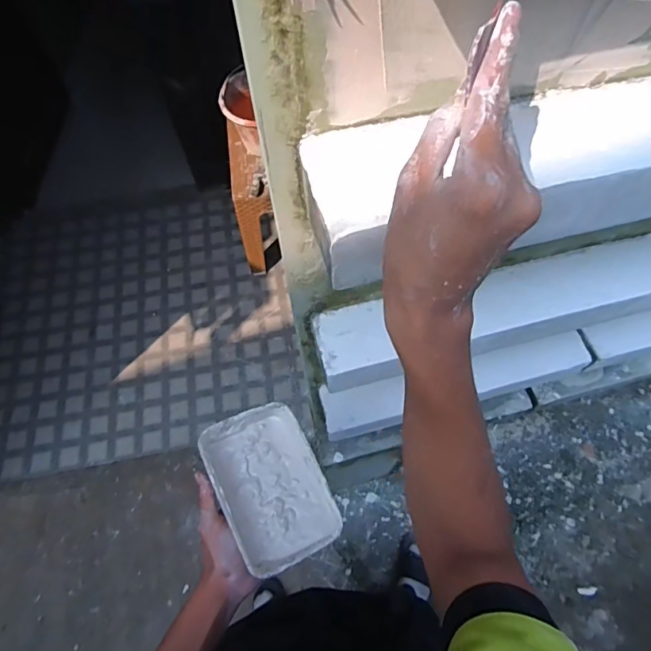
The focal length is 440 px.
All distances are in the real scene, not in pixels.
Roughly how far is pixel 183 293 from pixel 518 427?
1466 mm

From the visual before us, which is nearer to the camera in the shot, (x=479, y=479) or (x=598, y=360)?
(x=479, y=479)

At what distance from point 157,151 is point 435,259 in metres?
2.344

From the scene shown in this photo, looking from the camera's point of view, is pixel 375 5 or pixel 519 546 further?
pixel 519 546

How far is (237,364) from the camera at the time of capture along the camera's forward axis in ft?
5.857

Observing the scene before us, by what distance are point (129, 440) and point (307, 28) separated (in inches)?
65.05

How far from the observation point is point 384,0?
0.888ft

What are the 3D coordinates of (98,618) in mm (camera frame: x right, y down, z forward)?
(-692, 894, 1364)

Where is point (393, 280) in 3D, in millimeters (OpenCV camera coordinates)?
(39, -26, 254)

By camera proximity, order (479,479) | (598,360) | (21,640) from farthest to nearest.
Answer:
(21,640) → (598,360) → (479,479)

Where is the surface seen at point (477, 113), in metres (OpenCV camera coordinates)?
(0.070, -0.098, 0.203)

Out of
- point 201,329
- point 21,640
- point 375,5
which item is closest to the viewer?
point 375,5

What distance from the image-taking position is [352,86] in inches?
12.56

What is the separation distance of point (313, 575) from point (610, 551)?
968mm

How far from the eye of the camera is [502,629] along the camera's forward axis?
28.9 cm

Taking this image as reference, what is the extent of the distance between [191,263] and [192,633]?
5.760 feet

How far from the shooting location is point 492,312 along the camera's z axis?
59.9 cm

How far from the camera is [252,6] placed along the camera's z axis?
260mm

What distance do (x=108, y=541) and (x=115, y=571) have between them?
95 millimetres

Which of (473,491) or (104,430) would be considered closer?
(473,491)

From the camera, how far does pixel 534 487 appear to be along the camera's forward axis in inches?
59.74

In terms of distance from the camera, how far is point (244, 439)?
1.757 feet

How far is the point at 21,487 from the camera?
60.84 inches
